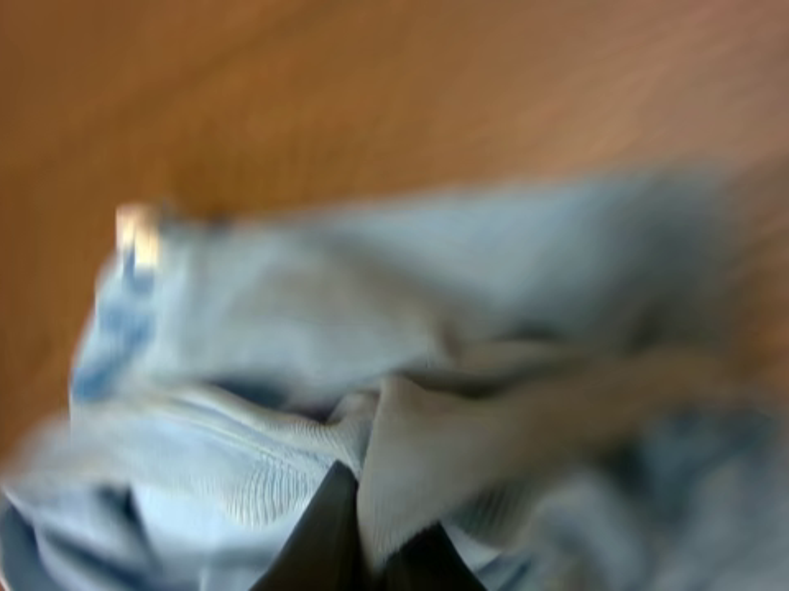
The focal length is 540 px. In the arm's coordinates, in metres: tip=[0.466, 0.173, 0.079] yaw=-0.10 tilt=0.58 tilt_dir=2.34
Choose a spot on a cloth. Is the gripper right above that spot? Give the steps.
Cloth: at (459, 342)
Spot straight below the gripper: (461, 408)
Offset right in the image ≈ -0.004 m
Offset up in the image ≈ 0.017 m
Image right, in the arm's axes = (cos(yaw), sin(yaw)) = (cos(-0.10), sin(-0.10)) = (0.995, -0.100)
Image up, in the arm's axes = (-sin(yaw), cos(yaw)) = (0.100, 0.995)
Move = offset right * image right + offset up * image up = -0.004 * (0.995, -0.100) + 0.017 * (0.100, 0.995) = (-0.002, 0.017) m
Target = tip + move = (0.466, 0.173) + (-0.002, 0.017) = (0.464, 0.190) m
Distance to move = sqrt((-0.002)^2 + 0.017^2) = 0.017 m
Lined up (within 0.02 m)? 0.017 < 0.02, so yes
